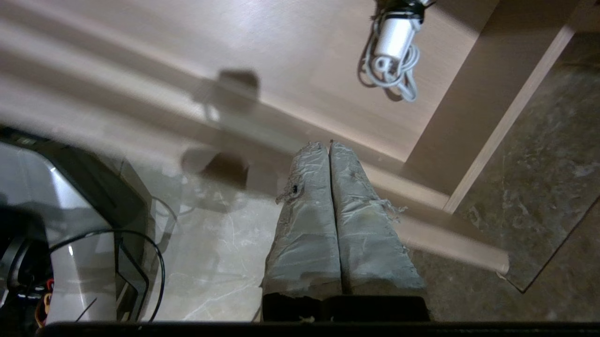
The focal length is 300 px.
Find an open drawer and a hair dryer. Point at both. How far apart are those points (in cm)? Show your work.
Open drawer: at (475, 119), depth ≈ 38.6 cm
Hair dryer: at (392, 38), depth ≈ 37.0 cm
Difference across the image ≈ 14.7 cm
Depth difference = 38.6 - 37.0 = 1.6 cm
Total distance = √(difference across the image² + depth difference²) = √(14.7² + 1.6²) = 14.8 cm
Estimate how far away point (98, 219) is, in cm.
45.2
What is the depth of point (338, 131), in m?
0.440
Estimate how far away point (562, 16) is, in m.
0.327
